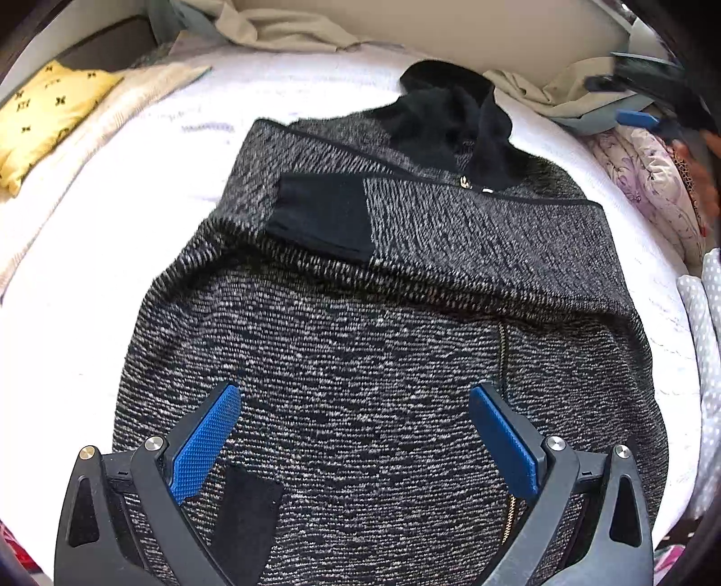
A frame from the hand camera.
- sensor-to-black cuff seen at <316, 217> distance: 18.4 cm
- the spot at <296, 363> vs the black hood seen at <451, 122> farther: the black hood seen at <451, 122>
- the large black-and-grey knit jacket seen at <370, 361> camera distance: 16.4 cm
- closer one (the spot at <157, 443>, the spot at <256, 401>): the spot at <157, 443>
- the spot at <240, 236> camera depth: 16.7 cm
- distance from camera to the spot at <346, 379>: 15.8 cm
